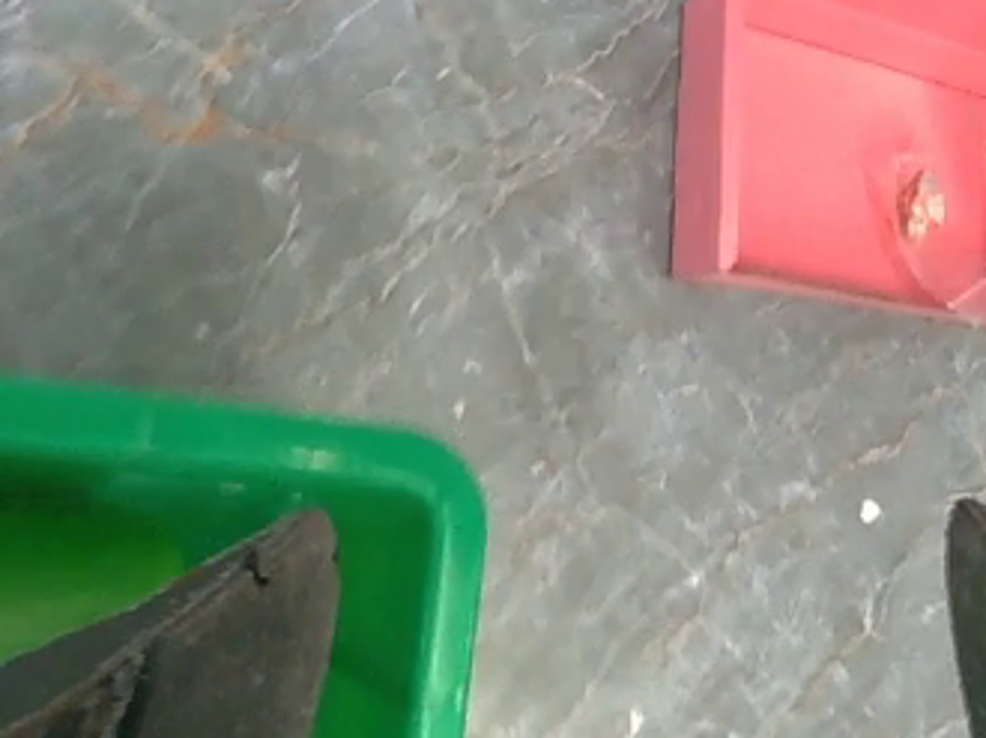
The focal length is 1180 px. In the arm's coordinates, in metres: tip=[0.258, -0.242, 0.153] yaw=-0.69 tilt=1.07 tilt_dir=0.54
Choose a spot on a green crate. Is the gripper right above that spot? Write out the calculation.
Green crate: pixel (213, 473)
Spot straight below the gripper: (415, 532)
Gap right in the picture ≈ -0.036 m
Gap up in the picture ≈ 0.011 m
Picture right, in the arm's axes = (cos(yaw), sin(yaw)) = (cos(-0.69), sin(-0.69)) = (0.771, -0.637)
Picture up, in the arm's axes = (-sin(yaw), cos(yaw)) = (0.637, 0.771)
Move = gap right * picture right + gap up * picture up = -0.036 * (0.771, -0.637) + 0.011 * (0.637, 0.771) = (-0.021, 0.031) m
New position = tip + move = (0.258, -0.242) + (-0.021, 0.031) = (0.237, -0.211) m
Distance to move = sqrt((-0.021)^2 + 0.031^2) = 0.037 m
Lined up (within 0.02 m)? 0.037 >= 0.02, so no
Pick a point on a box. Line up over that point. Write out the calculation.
Box: pixel (885, 43)
Spot straight below the gripper: (415, 532)
Gap right in the picture ≈ 0.153 m
Gap up in the picture ≈ 0.139 m
Picture right, in the arm's axes = (cos(yaw), sin(yaw)) = (cos(-0.69), sin(-0.69)) = (0.771, -0.637)
Picture up, in the arm's axes = (-sin(yaw), cos(yaw)) = (0.637, 0.771)
Move = gap right * picture right + gap up * picture up = 0.153 * (0.771, -0.637) + 0.139 * (0.637, 0.771) = (0.207, 0.010) m
New position = tip + move = (0.258, -0.242) + (0.207, 0.010) = (0.465, -0.232) m
Distance to move = sqrt(0.207^2 + 0.010^2) = 0.207 m
Lined up already (within 0.02 m)? 0.207 >= 0.02, so no
